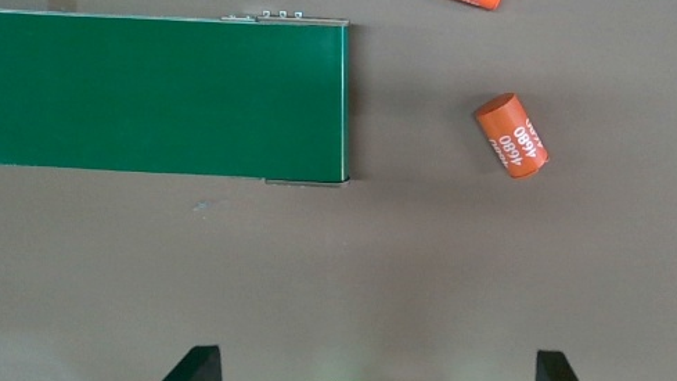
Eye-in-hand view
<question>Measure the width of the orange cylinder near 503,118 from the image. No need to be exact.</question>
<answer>4 centimeters</answer>
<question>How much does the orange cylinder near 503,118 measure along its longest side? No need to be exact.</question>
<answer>8 centimeters</answer>
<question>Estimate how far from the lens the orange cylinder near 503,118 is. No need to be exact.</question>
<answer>53 centimeters</answer>
